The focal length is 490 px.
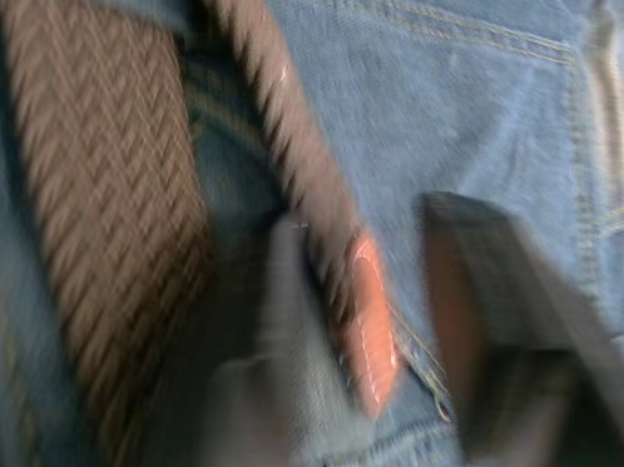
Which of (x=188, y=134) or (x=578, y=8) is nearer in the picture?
(x=188, y=134)

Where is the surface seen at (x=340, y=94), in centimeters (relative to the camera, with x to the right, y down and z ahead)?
(0.9, -4.1, 14.3)

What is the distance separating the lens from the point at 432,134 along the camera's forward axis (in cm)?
17.0

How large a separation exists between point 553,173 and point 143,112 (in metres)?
0.195

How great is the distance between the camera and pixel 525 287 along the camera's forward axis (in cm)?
6.4

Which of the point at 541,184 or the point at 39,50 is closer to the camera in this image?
the point at 39,50

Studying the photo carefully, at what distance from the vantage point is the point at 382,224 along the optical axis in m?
0.150

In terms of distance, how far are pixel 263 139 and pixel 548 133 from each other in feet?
0.567

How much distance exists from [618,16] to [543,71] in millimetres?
116

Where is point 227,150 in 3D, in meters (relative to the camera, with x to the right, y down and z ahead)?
(-0.018, -0.018, 0.107)

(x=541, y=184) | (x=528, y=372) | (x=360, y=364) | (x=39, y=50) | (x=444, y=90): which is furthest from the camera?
(x=541, y=184)

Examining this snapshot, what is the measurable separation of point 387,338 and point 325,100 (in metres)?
0.068

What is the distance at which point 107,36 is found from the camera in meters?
0.095

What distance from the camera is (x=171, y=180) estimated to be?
9.4cm

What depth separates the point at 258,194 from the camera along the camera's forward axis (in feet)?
0.342

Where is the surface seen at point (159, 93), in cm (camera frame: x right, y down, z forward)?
(-3.1, -2.9, 10.0)

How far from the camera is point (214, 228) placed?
0.318ft

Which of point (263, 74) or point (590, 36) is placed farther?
point (590, 36)

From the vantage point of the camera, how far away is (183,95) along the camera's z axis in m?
0.104

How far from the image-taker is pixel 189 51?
107 mm

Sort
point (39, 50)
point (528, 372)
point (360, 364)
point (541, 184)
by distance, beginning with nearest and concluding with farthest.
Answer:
point (528, 372)
point (39, 50)
point (360, 364)
point (541, 184)

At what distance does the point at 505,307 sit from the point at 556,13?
0.226 metres

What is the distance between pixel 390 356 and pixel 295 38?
0.087 m
